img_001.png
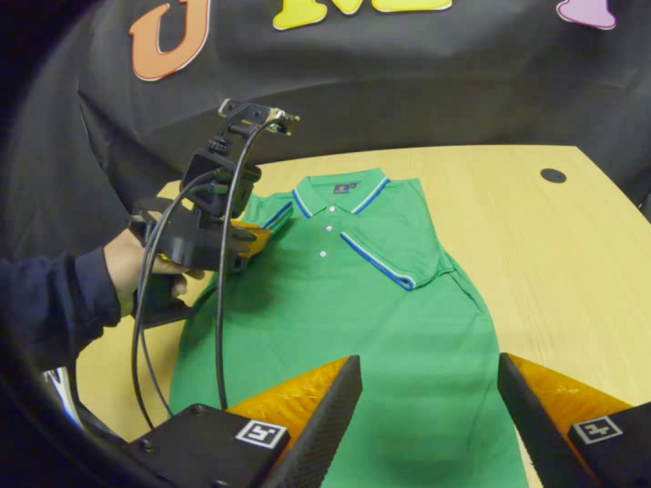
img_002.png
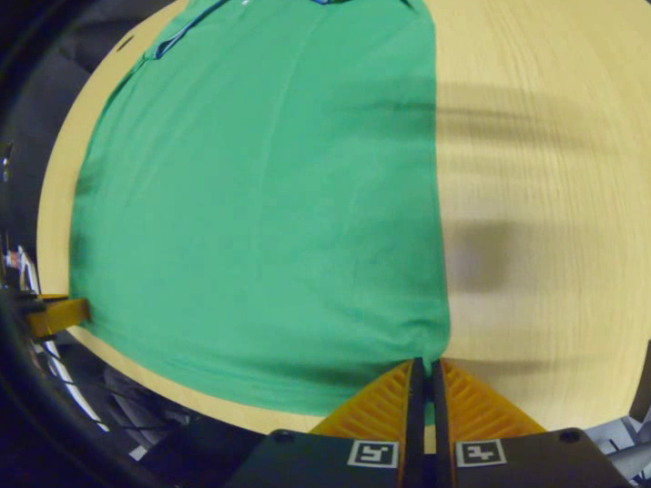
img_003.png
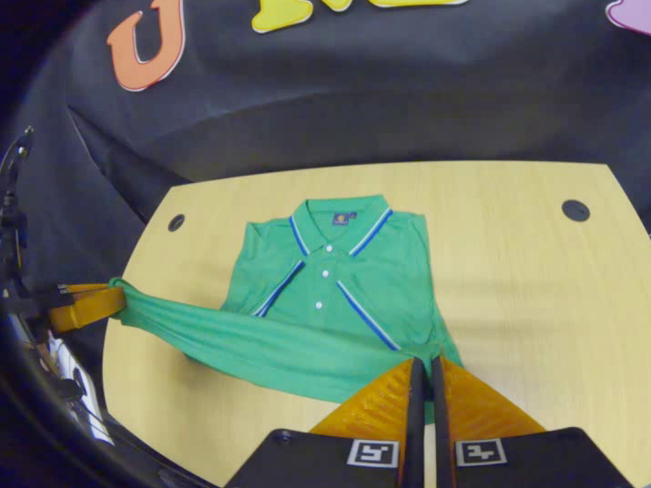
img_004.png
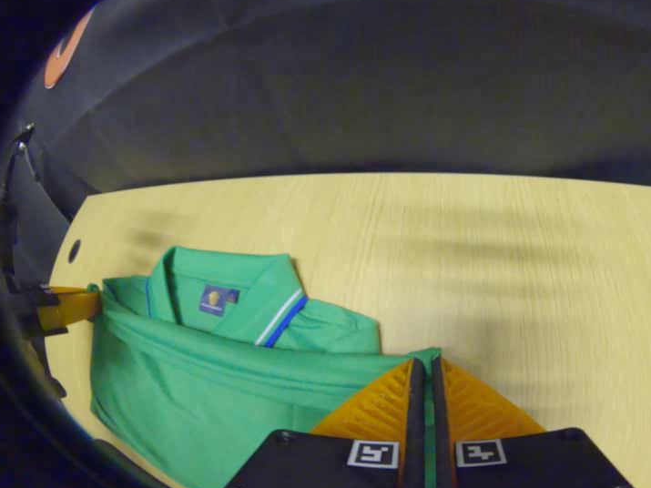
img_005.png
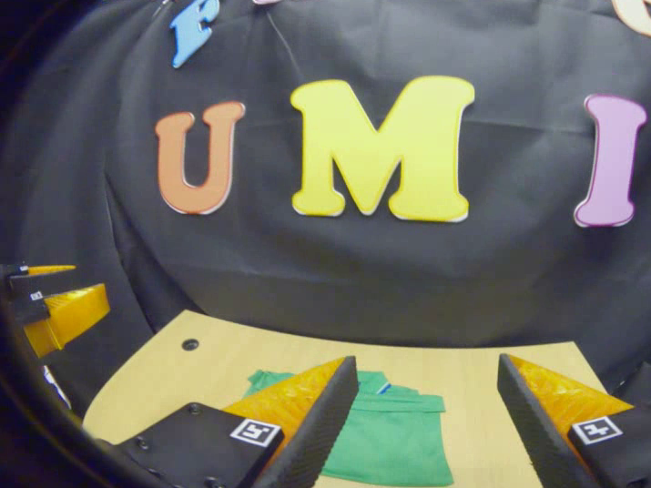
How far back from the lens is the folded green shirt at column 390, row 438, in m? 0.392 metres
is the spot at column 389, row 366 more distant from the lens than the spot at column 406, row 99 yes
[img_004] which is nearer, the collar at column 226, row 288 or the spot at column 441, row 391 the spot at column 441, row 391
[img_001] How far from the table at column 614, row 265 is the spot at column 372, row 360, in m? 0.356 metres
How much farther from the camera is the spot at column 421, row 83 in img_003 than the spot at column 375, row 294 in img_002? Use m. 0.250 metres
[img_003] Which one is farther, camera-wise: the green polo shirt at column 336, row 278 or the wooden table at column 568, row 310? the green polo shirt
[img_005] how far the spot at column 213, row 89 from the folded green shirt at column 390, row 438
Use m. 0.902 metres
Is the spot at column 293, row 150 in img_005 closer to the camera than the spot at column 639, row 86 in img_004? no
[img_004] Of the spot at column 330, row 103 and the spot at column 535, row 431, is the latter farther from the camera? no
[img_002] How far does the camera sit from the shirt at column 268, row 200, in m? 0.162 metres
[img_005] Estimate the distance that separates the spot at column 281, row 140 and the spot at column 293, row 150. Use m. 0.039 metres
